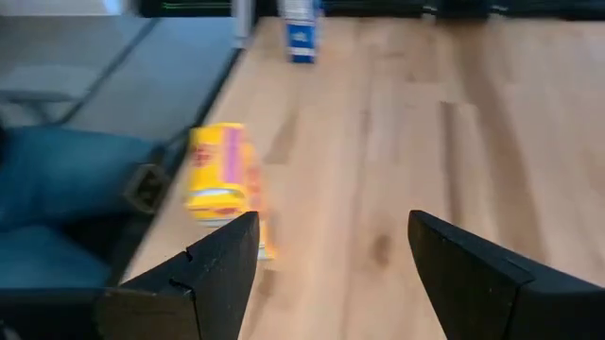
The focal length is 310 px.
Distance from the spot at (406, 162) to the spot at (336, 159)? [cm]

Roughly 8.4 centimeters.

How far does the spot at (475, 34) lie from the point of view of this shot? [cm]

About 50.3 centimeters.

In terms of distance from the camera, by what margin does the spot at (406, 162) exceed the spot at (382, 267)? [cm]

7.0 centimeters.

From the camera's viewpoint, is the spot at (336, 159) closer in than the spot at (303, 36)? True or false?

true

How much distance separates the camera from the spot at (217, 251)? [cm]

Roughly 7.4 centimeters from the viewpoint.

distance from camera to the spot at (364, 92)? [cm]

Depth: 44.5 centimeters.

